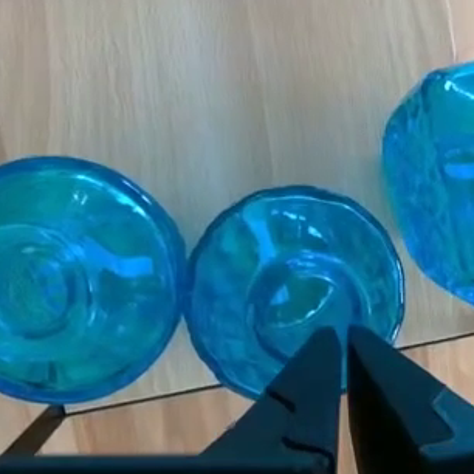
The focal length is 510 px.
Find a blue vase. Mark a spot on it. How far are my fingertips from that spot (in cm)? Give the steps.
Where the fingertips would meet: at (342, 348), depth ≈ 10.9 cm
Blue vase: at (56, 259), depth ≈ 12.6 cm
Forward = object depth − fingertip depth = 12.6 − 10.9 = 1.7 cm
Right of the fingertips ≈ -7.0 cm
Down from the fingertips ≈ -1.9 cm
Total distance = √(forward² + right² + down²) = √(1.7² + (-7.0)² + (-1.9)²) = 7.4 cm
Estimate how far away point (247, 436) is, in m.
0.062
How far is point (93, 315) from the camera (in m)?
0.130
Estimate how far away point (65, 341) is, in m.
0.128
